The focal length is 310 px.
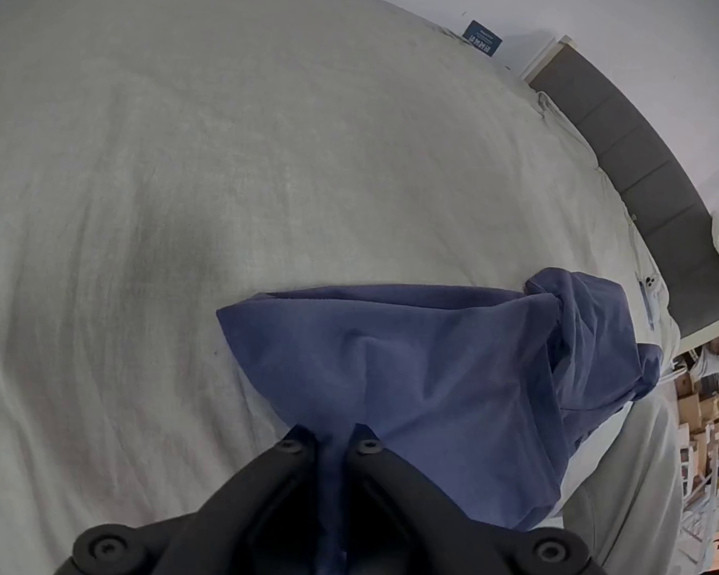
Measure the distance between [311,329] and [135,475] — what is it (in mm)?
100

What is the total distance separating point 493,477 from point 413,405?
0.281 feet

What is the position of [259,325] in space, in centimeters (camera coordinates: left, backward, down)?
(4.2, -12.3, 1.6)

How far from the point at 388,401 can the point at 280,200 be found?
12.5 centimetres

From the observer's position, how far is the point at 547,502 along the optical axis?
151 mm

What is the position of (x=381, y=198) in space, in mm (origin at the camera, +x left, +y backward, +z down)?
(-16, -212, -64)

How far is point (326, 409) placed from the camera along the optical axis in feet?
0.363

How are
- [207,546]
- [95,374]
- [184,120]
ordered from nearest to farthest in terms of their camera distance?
[207,546]
[95,374]
[184,120]

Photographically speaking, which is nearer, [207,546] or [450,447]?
[207,546]

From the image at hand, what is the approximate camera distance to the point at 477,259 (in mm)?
240

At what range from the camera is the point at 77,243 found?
105 millimetres

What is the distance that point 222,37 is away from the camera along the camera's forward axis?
22.0 centimetres

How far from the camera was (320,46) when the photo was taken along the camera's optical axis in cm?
29.0

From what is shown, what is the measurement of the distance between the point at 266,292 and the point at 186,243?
0.157ft

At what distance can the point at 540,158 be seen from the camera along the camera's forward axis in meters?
0.484

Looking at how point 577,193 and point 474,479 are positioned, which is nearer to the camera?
point 474,479

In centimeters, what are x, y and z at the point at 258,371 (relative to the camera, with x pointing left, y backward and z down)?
(4.2, -11.9, 3.5)

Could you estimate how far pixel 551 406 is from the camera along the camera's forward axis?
0.178 m

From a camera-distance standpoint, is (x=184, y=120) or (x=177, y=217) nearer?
(x=177, y=217)

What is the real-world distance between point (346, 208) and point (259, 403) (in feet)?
0.420

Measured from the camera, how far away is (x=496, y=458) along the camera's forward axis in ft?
0.523

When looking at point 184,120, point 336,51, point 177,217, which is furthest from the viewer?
point 336,51

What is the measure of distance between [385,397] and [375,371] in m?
0.013
